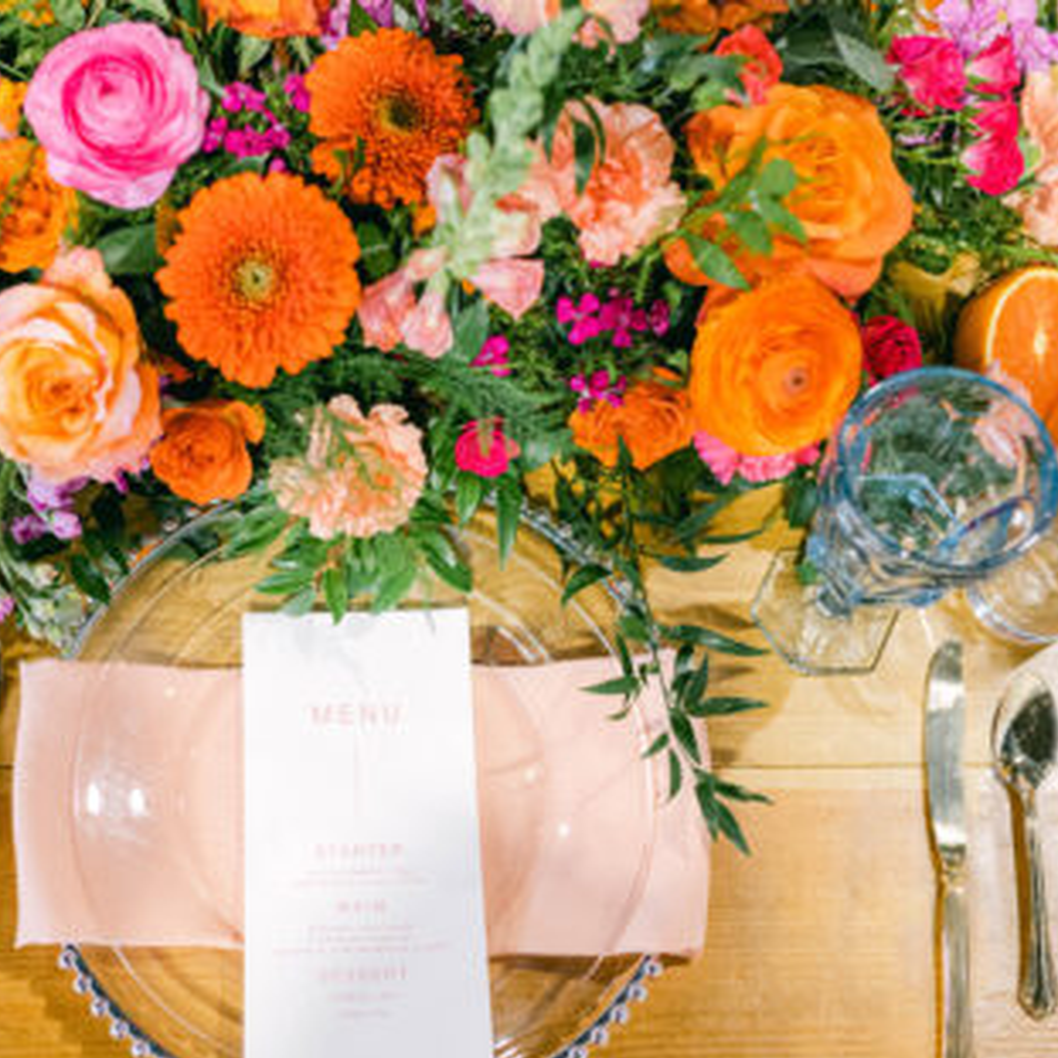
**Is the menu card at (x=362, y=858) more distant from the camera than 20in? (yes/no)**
yes

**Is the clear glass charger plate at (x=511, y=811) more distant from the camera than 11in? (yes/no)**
yes

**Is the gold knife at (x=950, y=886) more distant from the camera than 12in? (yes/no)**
yes

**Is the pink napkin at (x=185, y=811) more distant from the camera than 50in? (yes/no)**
no

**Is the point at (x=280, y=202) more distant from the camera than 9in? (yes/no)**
yes

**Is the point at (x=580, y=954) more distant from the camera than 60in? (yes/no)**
no

